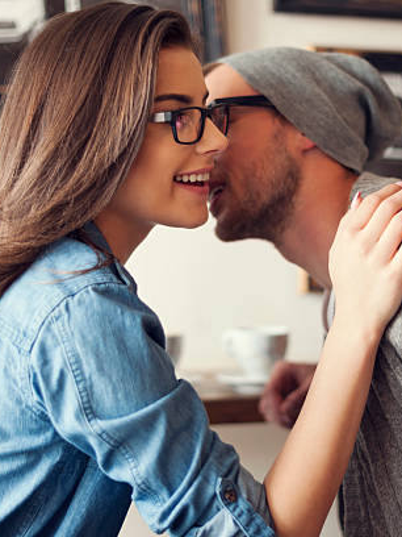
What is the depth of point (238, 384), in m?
1.613
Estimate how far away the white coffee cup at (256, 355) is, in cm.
163.3
